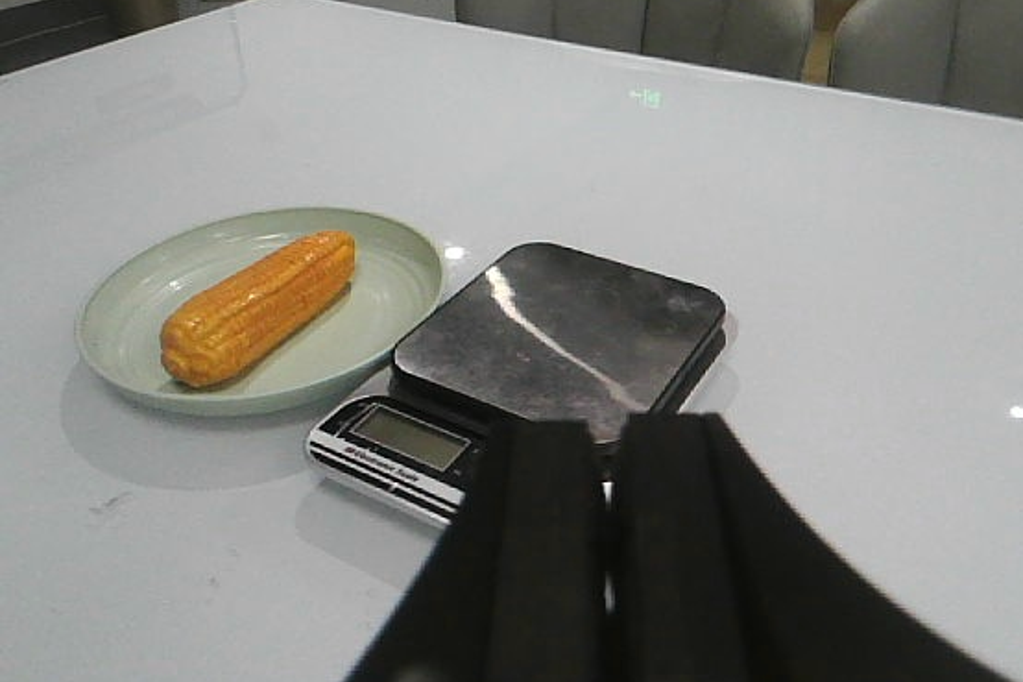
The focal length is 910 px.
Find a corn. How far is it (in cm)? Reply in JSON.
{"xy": [228, 326], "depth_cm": 46.7}
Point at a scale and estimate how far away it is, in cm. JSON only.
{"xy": [564, 333], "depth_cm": 46.5}
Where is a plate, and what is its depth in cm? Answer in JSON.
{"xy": [396, 287], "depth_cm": 55.5}
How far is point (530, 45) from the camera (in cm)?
99.9
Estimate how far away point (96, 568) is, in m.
0.385
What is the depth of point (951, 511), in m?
0.414
